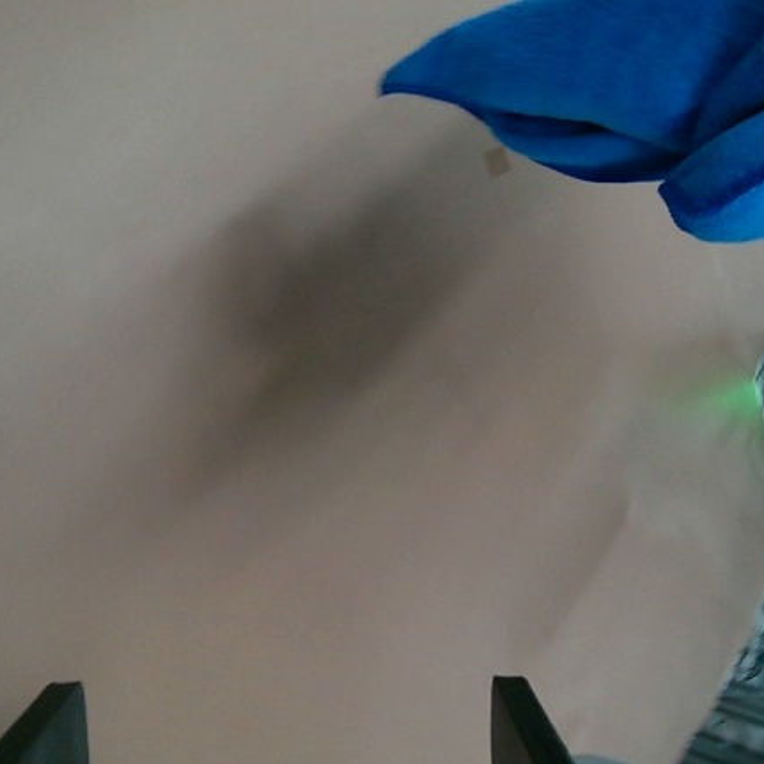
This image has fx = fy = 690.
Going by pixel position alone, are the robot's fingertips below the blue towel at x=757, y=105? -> yes
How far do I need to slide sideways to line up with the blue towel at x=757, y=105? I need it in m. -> right: 0.174 metres
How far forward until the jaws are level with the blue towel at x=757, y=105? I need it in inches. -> about 4.6 inches
